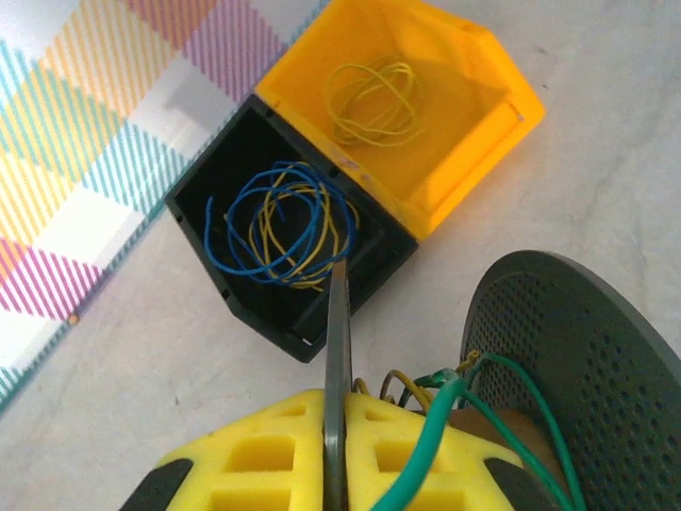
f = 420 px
How far away does the surface at column 408, row 253 sit from the point where this was shot in centimeters?
=> about 28.8 centimetres
Estimate depth: the surface at column 334, row 434. In centimeters, please.
=> about 6.8 centimetres
does the surface at column 437, row 211 exceed 14 centimetres in distance from the camera
Write 1 for yes and 0 for no.
=> 1
